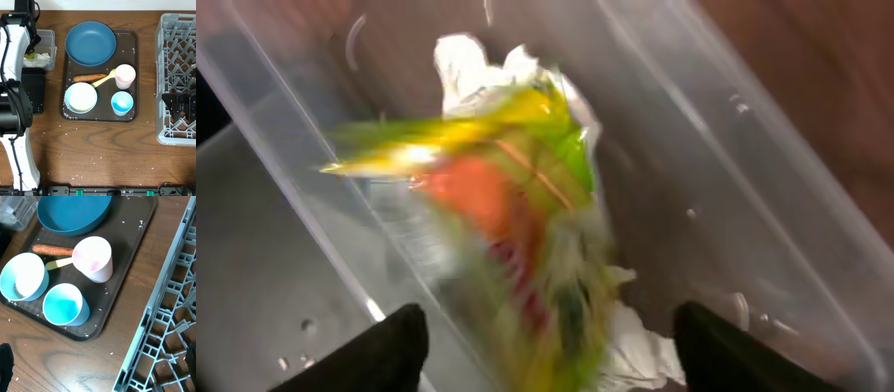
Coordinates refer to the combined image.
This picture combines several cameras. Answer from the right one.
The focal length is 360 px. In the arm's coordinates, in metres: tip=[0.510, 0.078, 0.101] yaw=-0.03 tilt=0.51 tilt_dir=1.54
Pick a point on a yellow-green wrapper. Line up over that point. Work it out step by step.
Yellow-green wrapper: pixel (524, 143)
Where the gripper would land: (545, 282)
Offset right in the picture ≈ -0.010 m
Offset up in the picture ≈ 0.060 m
Picture right, in the arm's axes = (cos(yaw), sin(yaw)) = (cos(-0.03), sin(-0.03)) = (1.000, -0.030)
Picture up, in the arm's axes = (-sin(yaw), cos(yaw)) = (0.030, 1.000)
Move = offset right × picture right + offset up × picture up = -0.010 × (1.000, -0.030) + 0.060 × (0.030, 1.000) = (-0.008, 0.060) m
Goal = tip + move = (0.510, 0.078) + (-0.008, 0.060) = (0.502, 0.138) m
Length of the move = √((-0.008)² + 0.060²) = 0.061 m
Lined up already (within 0.02 m)? 0.061 ≥ 0.02, so no
